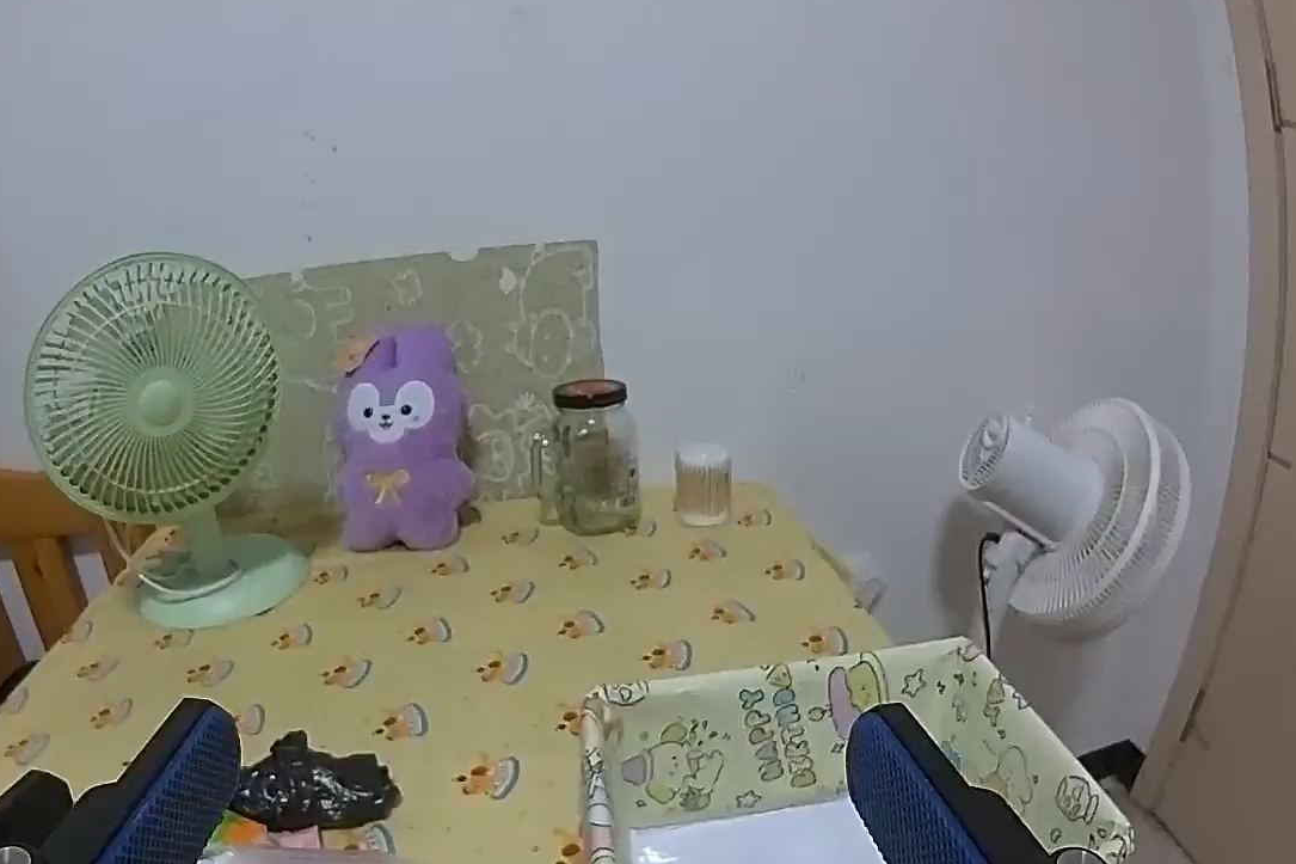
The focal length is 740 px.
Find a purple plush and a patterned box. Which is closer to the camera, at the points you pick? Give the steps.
Purple plush: at (404, 485), depth ≈ 69.3 cm
Patterned box: at (716, 745), depth ≈ 31.9 cm
Comparison: 31.9 < 69.3
Closer to the camera: patterned box
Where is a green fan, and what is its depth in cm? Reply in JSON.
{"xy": [152, 378], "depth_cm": 48.2}
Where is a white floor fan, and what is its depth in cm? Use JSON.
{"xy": [1094, 496], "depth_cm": 62.8}
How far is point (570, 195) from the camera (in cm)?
71.2
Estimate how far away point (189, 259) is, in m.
0.484
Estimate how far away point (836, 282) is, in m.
0.748
